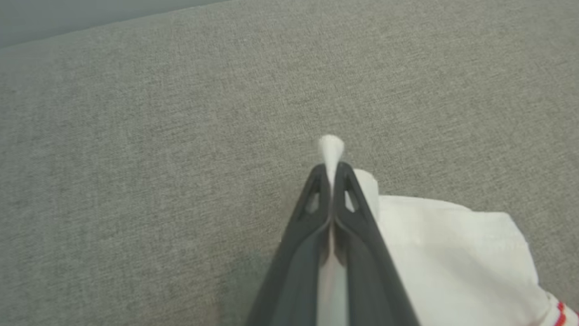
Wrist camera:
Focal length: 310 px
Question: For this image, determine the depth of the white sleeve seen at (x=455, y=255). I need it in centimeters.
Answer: 12.3 cm or so.

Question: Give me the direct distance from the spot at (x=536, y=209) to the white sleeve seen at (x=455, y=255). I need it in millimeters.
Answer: 62 mm

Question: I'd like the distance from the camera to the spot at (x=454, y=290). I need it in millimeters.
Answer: Around 123 mm.

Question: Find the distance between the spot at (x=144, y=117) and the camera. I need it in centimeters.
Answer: Around 16.6 cm.

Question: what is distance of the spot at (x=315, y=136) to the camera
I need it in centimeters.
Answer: Its depth is about 16.1 cm.

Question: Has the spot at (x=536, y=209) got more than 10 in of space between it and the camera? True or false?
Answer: False.

